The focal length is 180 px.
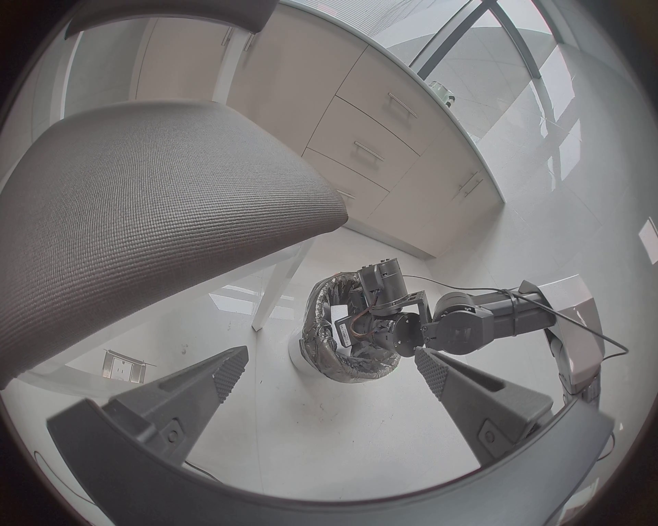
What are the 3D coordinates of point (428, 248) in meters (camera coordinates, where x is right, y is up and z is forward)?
(0.730, 0.115, 1.199)

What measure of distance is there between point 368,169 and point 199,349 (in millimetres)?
879

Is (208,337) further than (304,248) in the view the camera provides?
Yes

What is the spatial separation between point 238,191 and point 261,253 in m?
0.042

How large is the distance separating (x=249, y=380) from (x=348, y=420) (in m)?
0.311

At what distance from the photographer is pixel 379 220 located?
0.952 meters

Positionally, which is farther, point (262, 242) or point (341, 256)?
point (341, 256)

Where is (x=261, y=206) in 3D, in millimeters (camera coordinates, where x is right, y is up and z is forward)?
(-42, 36, 104)

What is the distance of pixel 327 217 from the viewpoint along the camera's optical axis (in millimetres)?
150

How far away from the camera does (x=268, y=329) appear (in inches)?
19.29

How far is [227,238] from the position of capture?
8.6 cm

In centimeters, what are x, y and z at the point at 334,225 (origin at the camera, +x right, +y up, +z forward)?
(0.6, 3.7, 16.8)

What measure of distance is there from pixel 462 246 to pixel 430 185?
644mm

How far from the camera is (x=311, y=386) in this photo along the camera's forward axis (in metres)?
0.443

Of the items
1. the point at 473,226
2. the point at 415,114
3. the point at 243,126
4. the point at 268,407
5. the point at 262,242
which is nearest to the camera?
the point at 262,242

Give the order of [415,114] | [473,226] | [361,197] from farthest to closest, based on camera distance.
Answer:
[473,226]
[361,197]
[415,114]

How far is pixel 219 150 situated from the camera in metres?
0.116

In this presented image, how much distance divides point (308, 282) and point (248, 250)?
58.2cm

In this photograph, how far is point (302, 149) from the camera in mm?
621

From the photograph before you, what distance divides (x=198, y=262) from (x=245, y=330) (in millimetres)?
455

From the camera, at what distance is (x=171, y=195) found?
2.80 inches

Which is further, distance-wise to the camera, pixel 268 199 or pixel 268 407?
pixel 268 407

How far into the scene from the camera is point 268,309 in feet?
1.182
